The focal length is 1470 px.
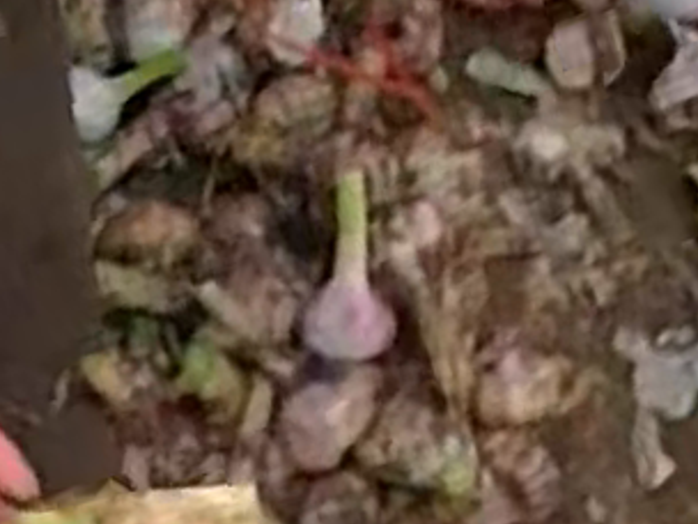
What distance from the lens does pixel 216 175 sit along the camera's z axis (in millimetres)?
819

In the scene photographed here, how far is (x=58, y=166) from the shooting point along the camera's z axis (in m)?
0.729

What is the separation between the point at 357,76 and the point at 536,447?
8.77 inches

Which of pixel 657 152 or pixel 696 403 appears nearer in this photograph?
pixel 696 403

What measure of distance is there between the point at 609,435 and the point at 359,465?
0.172 meters

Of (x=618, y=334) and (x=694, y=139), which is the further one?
(x=694, y=139)

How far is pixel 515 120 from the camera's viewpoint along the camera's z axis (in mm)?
930

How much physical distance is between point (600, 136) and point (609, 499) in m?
0.237

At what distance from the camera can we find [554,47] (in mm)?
943

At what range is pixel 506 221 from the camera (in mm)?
852

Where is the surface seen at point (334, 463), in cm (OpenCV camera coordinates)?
(-0.7, 9.6, 69.9)

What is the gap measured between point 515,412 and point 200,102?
0.240 metres

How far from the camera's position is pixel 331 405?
68.8 centimetres

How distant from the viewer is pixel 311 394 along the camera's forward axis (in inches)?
26.95

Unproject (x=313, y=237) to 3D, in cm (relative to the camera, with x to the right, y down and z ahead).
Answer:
(-1.8, -1.2, 75.7)

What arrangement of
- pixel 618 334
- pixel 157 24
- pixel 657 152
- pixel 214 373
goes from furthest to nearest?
pixel 657 152 > pixel 618 334 > pixel 157 24 > pixel 214 373

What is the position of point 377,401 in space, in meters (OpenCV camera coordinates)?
(0.014, 0.068, 0.718)

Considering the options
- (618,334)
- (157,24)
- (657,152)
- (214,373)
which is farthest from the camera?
(657,152)

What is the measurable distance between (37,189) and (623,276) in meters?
0.361

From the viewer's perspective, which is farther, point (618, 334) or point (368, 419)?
point (618, 334)

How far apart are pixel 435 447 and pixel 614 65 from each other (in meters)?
0.352

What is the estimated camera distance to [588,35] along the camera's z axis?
0.950 m

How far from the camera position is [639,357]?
86.3cm
